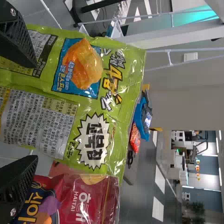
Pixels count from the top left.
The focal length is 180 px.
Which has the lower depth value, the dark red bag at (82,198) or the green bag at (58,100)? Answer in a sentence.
For the dark red bag at (82,198) versus the green bag at (58,100), closer to the camera is the dark red bag.
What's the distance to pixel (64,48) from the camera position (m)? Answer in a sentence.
The range from the camera to pixel (64,48) is 0.20m.
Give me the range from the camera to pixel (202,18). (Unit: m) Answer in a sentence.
The range from the camera to pixel (202,18) is 1.67m.
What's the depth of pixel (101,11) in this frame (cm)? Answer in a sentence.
Pixel (101,11) is at a depth of 258cm.
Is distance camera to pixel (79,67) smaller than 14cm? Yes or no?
no
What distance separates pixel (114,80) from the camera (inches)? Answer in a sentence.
Pixel (114,80) lies at roughly 8in from the camera.
